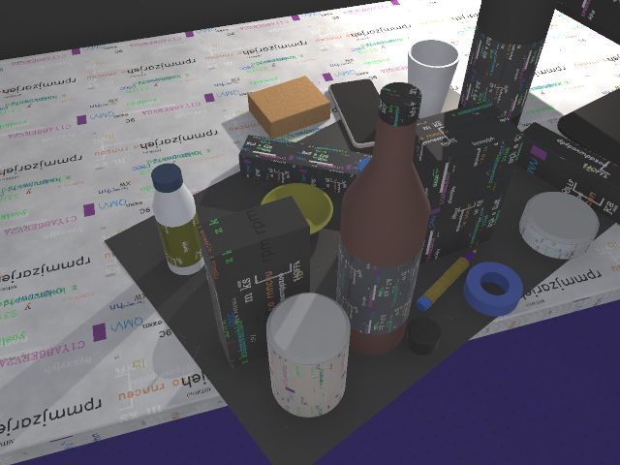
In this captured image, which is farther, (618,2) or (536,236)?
(618,2)

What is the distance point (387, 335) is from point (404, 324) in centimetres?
2.4

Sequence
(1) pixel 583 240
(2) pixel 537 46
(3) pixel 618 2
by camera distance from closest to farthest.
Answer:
(1) pixel 583 240, (2) pixel 537 46, (3) pixel 618 2

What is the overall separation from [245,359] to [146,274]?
16.9cm

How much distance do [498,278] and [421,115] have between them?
30.4 cm

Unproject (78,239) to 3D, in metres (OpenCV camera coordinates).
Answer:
(-0.281, 0.009, 0.749)

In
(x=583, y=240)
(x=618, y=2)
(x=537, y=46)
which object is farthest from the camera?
(x=618, y=2)

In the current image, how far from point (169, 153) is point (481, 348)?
1019mm

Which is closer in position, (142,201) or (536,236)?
(536,236)

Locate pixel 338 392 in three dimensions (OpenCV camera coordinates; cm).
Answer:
(2.7, 15.2, 58.4)

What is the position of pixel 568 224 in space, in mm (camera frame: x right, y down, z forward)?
(301, -10, 717)

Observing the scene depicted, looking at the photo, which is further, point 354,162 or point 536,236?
point 354,162

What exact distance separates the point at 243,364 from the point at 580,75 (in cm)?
71.6

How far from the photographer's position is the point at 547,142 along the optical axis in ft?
2.60

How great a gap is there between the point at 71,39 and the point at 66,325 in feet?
1.84

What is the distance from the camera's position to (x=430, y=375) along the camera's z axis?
1.50 meters

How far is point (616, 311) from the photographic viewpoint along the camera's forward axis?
162.2 cm

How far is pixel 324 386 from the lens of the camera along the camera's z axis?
55.1 centimetres

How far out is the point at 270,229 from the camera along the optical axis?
515mm

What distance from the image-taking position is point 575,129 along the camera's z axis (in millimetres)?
872

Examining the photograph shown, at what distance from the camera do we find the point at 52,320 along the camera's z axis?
2.205ft

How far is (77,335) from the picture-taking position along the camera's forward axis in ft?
2.16

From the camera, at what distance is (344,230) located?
0.53m
